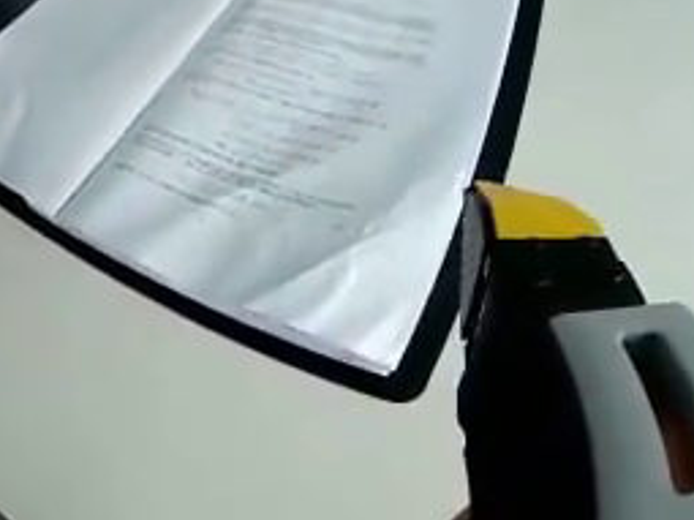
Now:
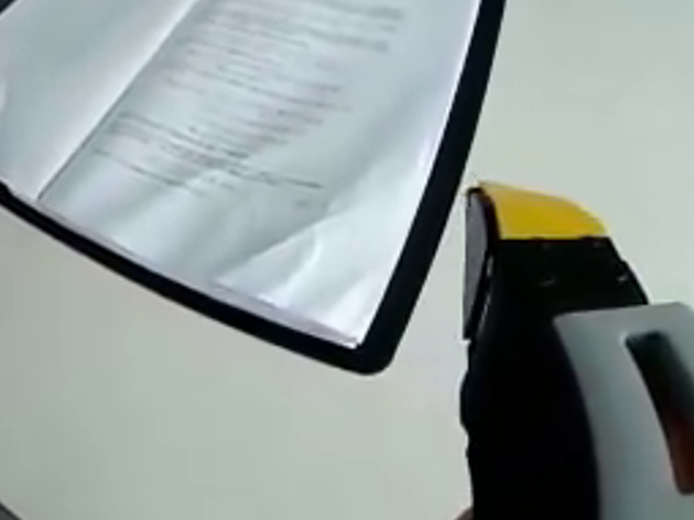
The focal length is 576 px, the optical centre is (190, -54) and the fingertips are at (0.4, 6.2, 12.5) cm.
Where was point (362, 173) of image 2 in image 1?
[399, 194]
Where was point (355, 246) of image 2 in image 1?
[390, 271]
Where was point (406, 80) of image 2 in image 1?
[443, 95]
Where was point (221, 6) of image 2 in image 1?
[249, 15]
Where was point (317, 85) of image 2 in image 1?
[352, 100]
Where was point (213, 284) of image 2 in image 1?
[243, 309]
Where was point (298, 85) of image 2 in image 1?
[332, 100]
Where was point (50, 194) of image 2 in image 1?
[71, 209]
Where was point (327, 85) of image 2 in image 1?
[363, 100]
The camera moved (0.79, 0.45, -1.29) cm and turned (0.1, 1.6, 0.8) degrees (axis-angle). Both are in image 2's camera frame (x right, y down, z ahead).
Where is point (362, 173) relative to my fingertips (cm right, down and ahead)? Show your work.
In image 1: (399, 194)
Lens distortion: too large to triangulate
Estimated depth ≈ 24.2 cm
Right of the camera ≈ 7.9 cm
Down from the camera ≈ 10.4 cm
Offset = (right, down, depth) - fingertips = (7.9, 10.4, 24.2) - (0.4, 6.2, 12.5) = (7.5, 4.2, 11.7) cm
Would the fingertips close on that exact spot? no
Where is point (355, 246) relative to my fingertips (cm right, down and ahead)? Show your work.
In image 1: (390, 271)
Lens distortion: too large to triangulate
Estimated depth ≈ 21.1 cm
Right of the camera ≈ 6.9 cm
Down from the camera ≈ 12.6 cm
Offset = (right, down, depth) - fingertips = (6.9, 12.6, 21.1) - (0.4, 6.2, 12.5) = (6.5, 6.4, 8.6) cm
Would the fingertips close on that exact spot? no
